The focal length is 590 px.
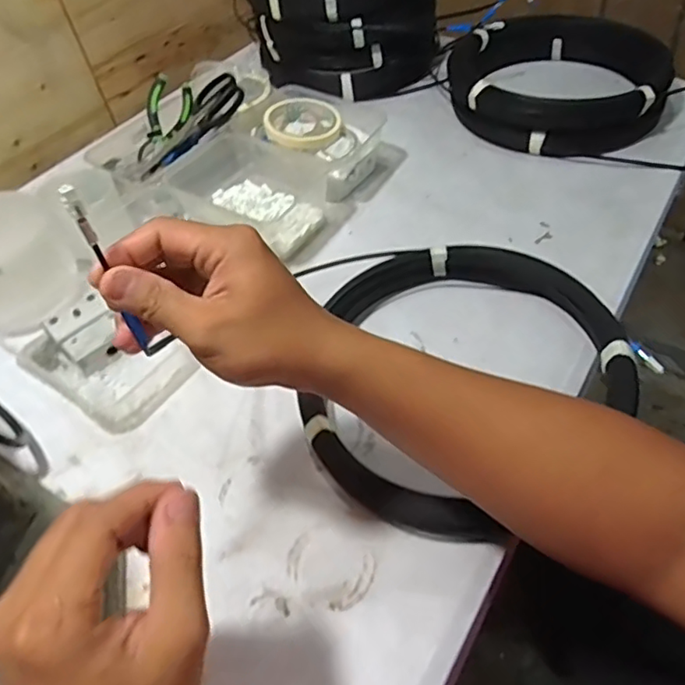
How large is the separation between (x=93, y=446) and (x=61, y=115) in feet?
2.076

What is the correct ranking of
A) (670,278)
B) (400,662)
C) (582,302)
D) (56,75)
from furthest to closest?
(670,278)
(56,75)
(582,302)
(400,662)

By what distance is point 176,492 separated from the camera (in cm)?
28.9

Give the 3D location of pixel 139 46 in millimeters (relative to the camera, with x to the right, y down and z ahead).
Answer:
(-351, -514, 987)

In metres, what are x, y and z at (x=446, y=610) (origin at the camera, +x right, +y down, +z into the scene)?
(0.071, 0.177, 0.410)

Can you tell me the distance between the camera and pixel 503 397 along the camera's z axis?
1.129ft

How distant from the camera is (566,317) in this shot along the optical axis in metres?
0.545

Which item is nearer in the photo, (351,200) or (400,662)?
(400,662)

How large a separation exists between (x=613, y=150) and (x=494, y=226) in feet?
0.603

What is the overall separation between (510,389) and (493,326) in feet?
0.683

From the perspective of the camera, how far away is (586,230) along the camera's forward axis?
0.608 meters

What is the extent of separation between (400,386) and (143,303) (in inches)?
5.61

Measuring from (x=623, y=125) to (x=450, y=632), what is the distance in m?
0.576

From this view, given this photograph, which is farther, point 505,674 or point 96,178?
point 505,674

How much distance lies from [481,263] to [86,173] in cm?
45.5

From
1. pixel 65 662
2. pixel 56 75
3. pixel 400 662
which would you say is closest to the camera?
pixel 65 662

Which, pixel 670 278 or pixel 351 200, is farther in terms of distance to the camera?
pixel 670 278

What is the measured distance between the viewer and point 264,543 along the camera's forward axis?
0.462 meters

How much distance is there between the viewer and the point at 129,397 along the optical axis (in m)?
0.569

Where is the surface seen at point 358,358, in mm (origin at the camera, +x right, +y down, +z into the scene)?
(9, 8, 321)

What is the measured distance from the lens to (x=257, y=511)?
0.480 m

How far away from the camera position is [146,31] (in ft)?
3.240

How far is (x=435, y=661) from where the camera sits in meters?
0.390
